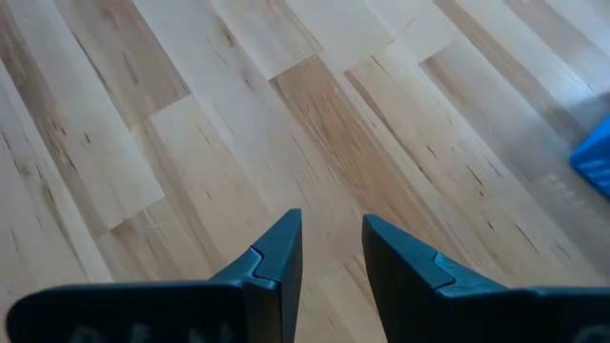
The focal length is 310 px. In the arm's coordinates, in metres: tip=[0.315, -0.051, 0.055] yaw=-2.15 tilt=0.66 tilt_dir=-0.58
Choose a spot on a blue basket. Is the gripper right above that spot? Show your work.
Blue basket: pixel (589, 160)
Where the gripper would land: (329, 239)
Error right in the picture ≈ 0.148 m
Error up in the picture ≈ 0.043 m
Picture right, in the arm's axes = (cos(yaw), sin(yaw)) = (cos(-2.15), sin(-2.15)) = (-0.547, -0.837)
Picture up, in the arm's axes = (-sin(yaw), cos(yaw)) = (0.837, -0.547)
Move = error right × picture right + error up × picture up = 0.148 × (-0.547, -0.837) + 0.043 × (0.837, -0.547) = (-0.045, -0.147) m
New position = tip + move = (0.315, -0.051) + (-0.045, -0.147) = (0.270, -0.198) m
Length of the move = √((-0.045)² + (-0.147)²) = 0.154 m
Lined up (within 0.02 m)? 0.154 ≥ 0.02, so no
